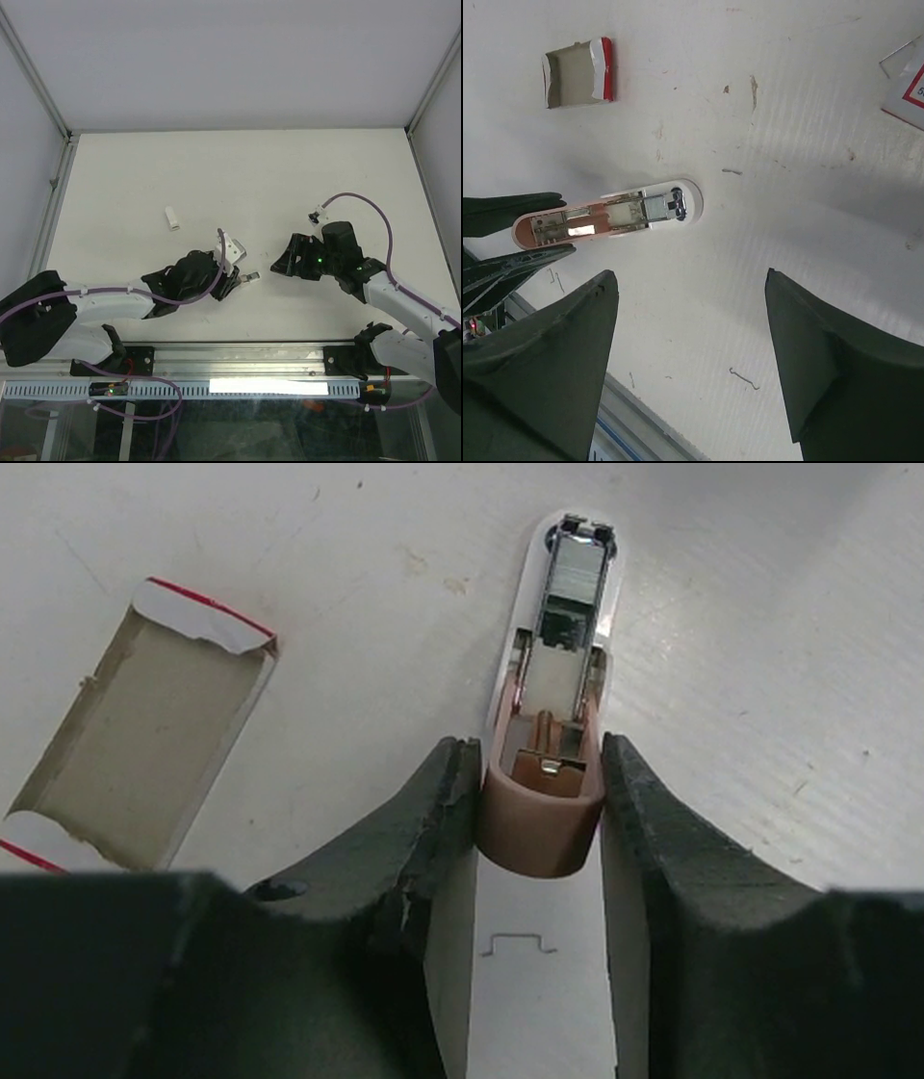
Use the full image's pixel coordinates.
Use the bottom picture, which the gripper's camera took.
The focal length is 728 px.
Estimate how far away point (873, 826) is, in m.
0.197
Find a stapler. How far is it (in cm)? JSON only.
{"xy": [570, 629], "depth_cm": 17.7}
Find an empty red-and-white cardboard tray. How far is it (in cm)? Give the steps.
Pixel: (136, 732)
Edges: (73, 702), (212, 784)
Size in pixels = √((212 - 73)² + (784 - 702)²) = 161 px
Physical size ≈ 4.1 cm
Depth = focal length × physical size / size in pixels = 728 × 4.1 / 161 = 18.5 cm
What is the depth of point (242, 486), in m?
0.202
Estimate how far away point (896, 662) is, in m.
0.206
